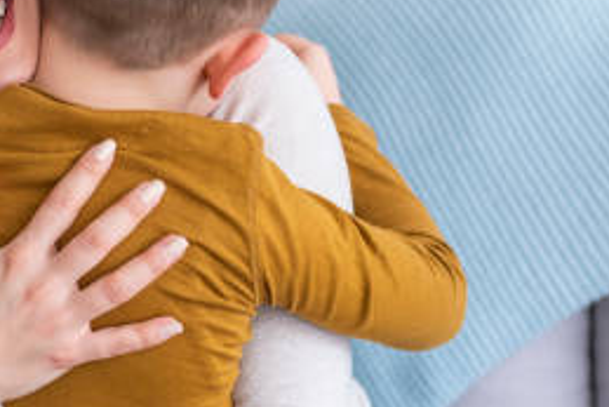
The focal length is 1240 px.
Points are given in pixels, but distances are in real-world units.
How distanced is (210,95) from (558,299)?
0.60 metres

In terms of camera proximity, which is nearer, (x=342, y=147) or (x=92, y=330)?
(x=92, y=330)

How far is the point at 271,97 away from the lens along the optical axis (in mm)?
1126

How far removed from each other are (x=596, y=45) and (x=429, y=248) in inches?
20.6

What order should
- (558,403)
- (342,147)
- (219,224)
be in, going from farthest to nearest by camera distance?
(558,403), (342,147), (219,224)

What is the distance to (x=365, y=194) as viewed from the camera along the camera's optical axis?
1.20m

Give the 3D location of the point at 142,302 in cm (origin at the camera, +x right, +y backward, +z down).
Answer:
(-13, -100, 8)

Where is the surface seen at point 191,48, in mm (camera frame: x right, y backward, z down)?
(-96, -1047, -132)

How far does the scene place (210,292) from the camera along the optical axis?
3.25 ft

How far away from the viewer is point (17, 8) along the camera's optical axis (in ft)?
3.58

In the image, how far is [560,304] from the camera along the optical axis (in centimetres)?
151

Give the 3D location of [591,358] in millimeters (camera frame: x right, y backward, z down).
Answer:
(355, -1603, 192)

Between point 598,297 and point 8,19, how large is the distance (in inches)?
31.3

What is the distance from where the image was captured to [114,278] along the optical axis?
0.97 metres

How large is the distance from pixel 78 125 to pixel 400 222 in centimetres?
33

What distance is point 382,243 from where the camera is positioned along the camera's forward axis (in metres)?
1.06

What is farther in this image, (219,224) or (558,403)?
(558,403)

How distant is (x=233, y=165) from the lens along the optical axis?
3.17ft

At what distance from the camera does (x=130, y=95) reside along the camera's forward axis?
3.47 ft

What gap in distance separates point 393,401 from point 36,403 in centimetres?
62

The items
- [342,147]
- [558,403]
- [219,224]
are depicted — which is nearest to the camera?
[219,224]

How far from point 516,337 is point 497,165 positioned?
206 millimetres
